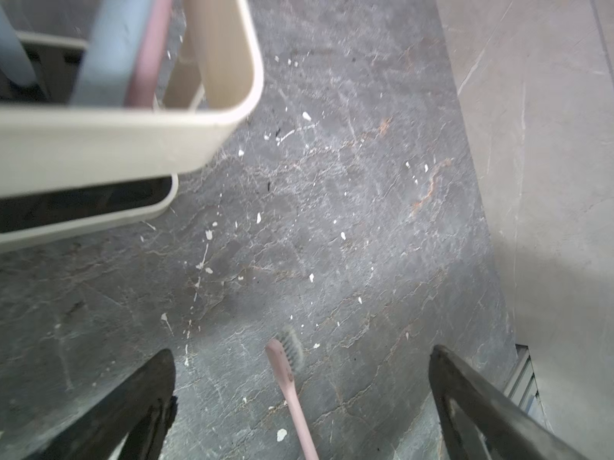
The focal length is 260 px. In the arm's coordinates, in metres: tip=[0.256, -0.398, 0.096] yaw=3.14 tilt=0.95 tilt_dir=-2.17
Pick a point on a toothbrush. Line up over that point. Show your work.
Toothbrush: pixel (284, 350)
Where the gripper would land: (221, 339)
Error right in the image ~ 0.047 m
Error up in the image ~ -0.011 m
Image right, in the arm's axes = (cos(yaw), sin(yaw)) = (cos(3.14), sin(3.14)) = (-1.000, 0.002)
Image up, in the arm's axes = (-sin(yaw), cos(yaw)) = (-0.002, -1.000)
Move = error right * image right + error up * image up = 0.047 * (-1.000, 0.002) + (-0.011) * (-0.002, -1.000) = (-0.047, 0.011) m
Goal = tip + move = (0.256, -0.398) + (-0.047, 0.011) = (0.209, -0.387) m
Length of the move = sqrt((-0.047)**2 + 0.011**2) = 0.048 m
Lined up to begin with (within 0.02 m)? 0.048 >= 0.02, so no
